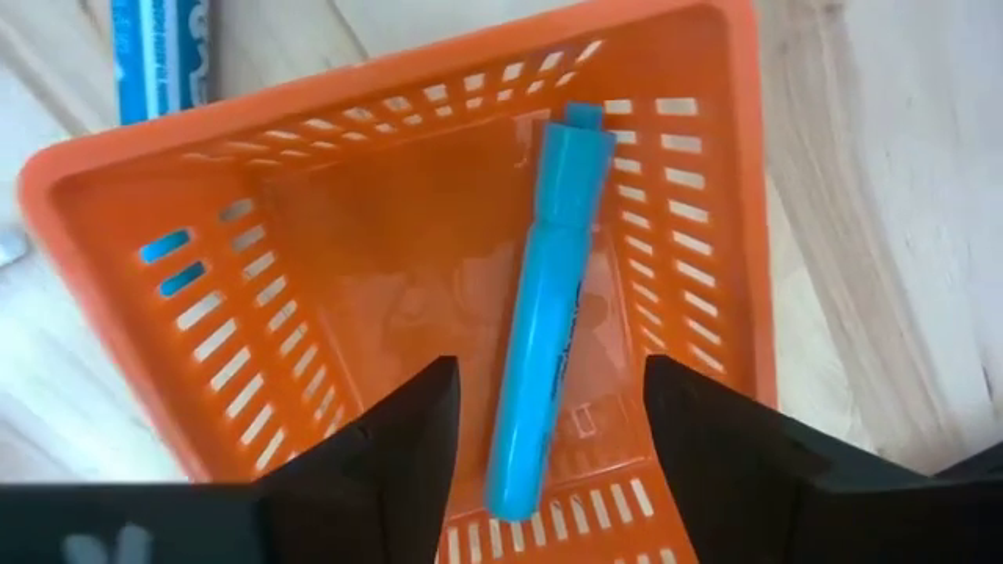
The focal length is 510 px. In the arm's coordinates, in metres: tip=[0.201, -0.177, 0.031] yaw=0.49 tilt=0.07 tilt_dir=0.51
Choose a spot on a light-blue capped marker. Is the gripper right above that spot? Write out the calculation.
Light-blue capped marker: at (539, 314)
Where the gripper would land: (537, 325)
Error right in the picture ≈ 0.001 m
Error up in the picture ≈ 0.003 m
Picture right, in the arm's axes = (cos(yaw), sin(yaw)) = (cos(0.49), sin(0.49)) = (0.882, 0.471)
Picture up, in the arm's axes = (-sin(yaw), cos(yaw)) = (-0.471, 0.882)
Move = error right × picture right + error up × picture up = 0.001 × (0.882, 0.471) + 0.003 × (-0.471, 0.882) = (-0.001, 0.003) m
New position = tip + move = (0.201, -0.177) + (-0.001, 0.003) = (0.200, -0.174) m
Distance to move = √((-0.001)² + 0.003²) = 0.003 m
Lined up (within 0.02 m)? 0.003 < 0.02, so yes
